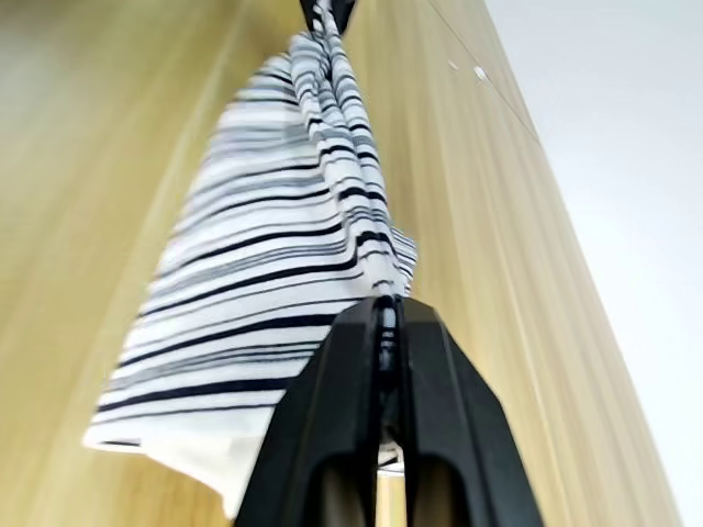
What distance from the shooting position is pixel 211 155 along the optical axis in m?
0.220

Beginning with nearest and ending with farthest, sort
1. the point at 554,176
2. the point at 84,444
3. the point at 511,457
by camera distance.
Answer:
the point at 511,457 → the point at 84,444 → the point at 554,176

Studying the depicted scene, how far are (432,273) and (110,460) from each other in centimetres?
26.2

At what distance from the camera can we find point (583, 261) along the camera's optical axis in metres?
0.612

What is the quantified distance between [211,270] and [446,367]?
0.499ft

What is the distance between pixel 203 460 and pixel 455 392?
0.443 ft

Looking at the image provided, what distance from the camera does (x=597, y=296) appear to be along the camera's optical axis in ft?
1.926

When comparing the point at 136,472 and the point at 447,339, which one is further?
the point at 136,472

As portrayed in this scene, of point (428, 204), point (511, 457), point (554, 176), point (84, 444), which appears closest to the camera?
point (511, 457)

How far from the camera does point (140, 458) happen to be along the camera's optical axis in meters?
0.145

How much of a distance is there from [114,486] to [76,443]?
24 millimetres

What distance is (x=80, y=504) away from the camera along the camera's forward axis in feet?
0.427

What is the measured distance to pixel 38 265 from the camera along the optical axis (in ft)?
0.497

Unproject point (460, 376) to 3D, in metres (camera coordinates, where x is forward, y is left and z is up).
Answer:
(0.064, -0.019, -0.018)

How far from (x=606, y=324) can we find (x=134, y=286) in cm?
66.8

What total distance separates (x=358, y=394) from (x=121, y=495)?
144mm

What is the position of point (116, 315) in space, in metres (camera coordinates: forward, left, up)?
(0.163, 0.119, -0.016)

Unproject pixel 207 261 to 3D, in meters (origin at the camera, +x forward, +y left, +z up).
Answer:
(0.182, 0.085, 0.011)

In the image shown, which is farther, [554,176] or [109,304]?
[554,176]

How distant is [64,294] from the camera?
0.504 ft

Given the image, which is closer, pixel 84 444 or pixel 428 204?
pixel 84 444

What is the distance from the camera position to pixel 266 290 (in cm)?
17.0

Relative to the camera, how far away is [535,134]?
72.7 centimetres
